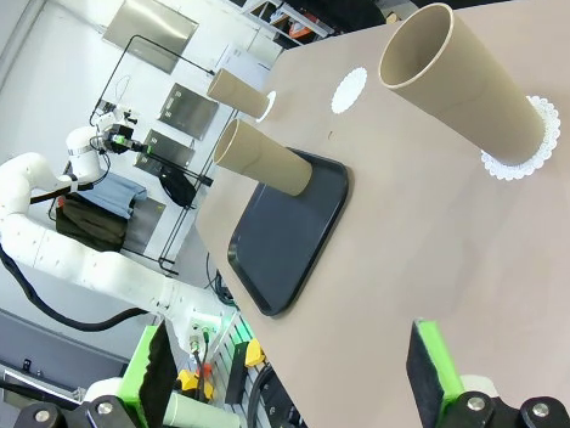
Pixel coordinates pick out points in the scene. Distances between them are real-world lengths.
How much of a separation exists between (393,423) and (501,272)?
178mm

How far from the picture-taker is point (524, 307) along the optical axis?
12.81 inches

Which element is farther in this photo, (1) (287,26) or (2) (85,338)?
(2) (85,338)

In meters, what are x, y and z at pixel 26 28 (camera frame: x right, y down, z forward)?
(-2.502, -1.794, 3.484)

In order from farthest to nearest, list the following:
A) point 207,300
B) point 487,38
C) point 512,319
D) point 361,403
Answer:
1. point 207,300
2. point 487,38
3. point 361,403
4. point 512,319

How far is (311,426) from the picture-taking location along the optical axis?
488 millimetres

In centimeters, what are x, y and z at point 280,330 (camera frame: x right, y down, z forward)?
(-0.7, 17.3, 64.0)

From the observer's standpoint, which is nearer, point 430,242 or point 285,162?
point 430,242

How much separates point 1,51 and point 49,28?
0.60 meters

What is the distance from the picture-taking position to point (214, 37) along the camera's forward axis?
14.258ft

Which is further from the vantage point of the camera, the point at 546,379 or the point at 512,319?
the point at 512,319

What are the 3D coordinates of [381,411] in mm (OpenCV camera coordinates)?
(98, 201, 410)

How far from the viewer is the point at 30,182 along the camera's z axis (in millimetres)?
1079

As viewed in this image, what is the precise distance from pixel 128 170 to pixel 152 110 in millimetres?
672

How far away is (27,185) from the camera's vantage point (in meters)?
1.04

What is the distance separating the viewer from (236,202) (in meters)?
1.05

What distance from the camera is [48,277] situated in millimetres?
4113

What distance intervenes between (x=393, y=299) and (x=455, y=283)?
85mm

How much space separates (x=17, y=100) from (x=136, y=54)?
1.32 m

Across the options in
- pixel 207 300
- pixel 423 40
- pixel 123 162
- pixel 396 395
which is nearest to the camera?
pixel 423 40

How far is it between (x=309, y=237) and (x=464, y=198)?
290 mm

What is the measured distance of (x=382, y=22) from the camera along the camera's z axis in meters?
2.56

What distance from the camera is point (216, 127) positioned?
14.937 ft
